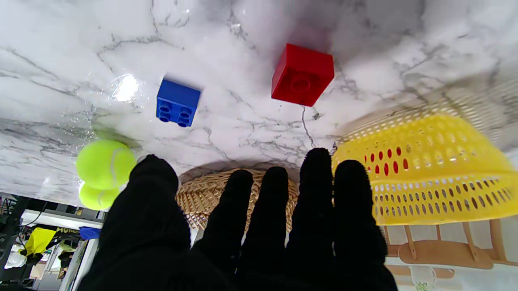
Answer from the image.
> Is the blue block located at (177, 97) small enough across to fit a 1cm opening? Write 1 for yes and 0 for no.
0
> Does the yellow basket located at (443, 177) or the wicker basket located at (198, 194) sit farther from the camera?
the wicker basket
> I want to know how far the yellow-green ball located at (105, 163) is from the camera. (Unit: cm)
approx. 26.2cm
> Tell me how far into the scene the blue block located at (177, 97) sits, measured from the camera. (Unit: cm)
approx. 17.9cm
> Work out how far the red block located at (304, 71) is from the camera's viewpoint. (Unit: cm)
approx. 13.3cm
